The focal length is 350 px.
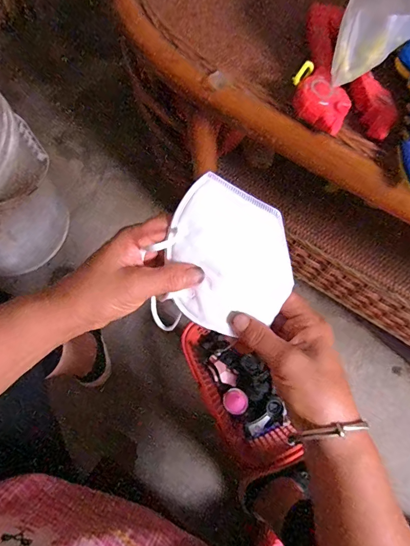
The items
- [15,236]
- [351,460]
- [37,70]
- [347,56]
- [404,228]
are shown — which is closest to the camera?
[351,460]

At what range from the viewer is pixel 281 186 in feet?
1.742

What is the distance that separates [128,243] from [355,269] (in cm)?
38.9

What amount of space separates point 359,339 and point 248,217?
1.927 ft

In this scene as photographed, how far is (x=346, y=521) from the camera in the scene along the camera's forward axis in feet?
0.858

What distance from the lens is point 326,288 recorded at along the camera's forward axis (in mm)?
656

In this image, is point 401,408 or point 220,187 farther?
point 401,408

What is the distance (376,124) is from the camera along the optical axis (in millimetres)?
324

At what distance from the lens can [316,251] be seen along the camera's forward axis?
54.9cm

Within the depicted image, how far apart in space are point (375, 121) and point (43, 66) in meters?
0.885

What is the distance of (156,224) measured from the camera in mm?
288

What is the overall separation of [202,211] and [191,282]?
5.7cm

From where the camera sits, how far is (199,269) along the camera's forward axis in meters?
0.285

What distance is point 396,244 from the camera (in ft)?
1.632

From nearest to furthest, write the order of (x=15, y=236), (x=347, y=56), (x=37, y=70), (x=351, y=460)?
(x=351, y=460), (x=347, y=56), (x=15, y=236), (x=37, y=70)

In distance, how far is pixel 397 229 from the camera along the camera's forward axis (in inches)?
19.30

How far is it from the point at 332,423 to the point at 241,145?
39.7cm

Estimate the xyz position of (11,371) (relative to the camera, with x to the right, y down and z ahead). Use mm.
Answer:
(-156, 80, 286)

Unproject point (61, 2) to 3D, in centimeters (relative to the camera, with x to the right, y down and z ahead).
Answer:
(-33.8, -63.6, 83.3)

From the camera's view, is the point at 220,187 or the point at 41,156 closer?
the point at 220,187

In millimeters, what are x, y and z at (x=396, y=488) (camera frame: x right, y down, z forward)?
(377, 423, 695)

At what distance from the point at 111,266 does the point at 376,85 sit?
291 millimetres

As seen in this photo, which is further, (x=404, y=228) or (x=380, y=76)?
(x=404, y=228)
